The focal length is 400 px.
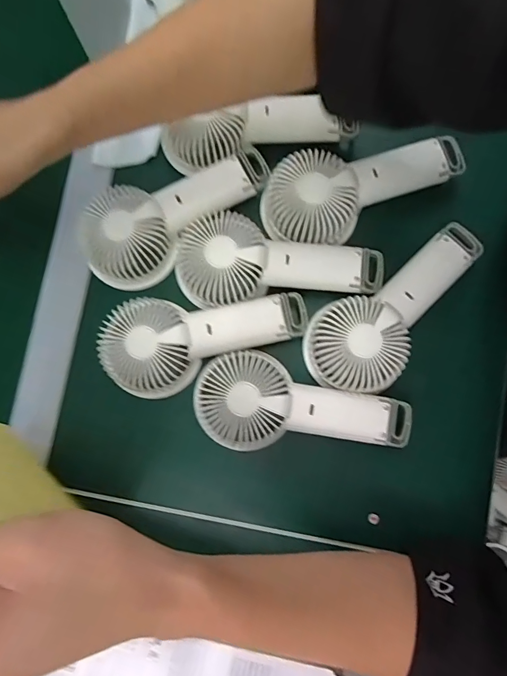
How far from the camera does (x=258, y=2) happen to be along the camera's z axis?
24.2cm

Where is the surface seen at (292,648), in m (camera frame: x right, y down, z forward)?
(0.022, 0.178, 0.220)

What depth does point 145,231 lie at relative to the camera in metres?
0.355

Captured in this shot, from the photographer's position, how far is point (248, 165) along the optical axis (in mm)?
379

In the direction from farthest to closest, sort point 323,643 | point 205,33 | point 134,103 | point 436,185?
point 436,185, point 134,103, point 205,33, point 323,643

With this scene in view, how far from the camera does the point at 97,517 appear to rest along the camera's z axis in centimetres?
18.6

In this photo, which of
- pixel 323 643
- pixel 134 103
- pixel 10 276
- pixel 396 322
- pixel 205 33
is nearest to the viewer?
pixel 323 643

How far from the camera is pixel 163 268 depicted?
0.375 meters

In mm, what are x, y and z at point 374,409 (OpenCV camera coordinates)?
(102, 60, 335)

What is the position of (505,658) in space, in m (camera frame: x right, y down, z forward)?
(0.148, 0.188, 0.226)

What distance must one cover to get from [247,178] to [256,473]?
283 millimetres

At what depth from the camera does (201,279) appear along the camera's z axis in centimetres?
35.5

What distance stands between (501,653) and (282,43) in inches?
15.71

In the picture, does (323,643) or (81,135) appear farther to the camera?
(81,135)

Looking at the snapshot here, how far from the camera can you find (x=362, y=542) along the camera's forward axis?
343mm

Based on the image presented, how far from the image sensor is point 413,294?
0.347 metres

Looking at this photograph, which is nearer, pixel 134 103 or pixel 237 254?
pixel 134 103

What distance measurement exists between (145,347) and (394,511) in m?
0.263

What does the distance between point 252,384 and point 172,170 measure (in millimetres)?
230

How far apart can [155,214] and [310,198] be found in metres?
0.136

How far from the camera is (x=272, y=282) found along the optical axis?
14.14 inches

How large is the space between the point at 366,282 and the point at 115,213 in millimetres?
228

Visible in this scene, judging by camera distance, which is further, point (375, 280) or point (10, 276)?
point (10, 276)
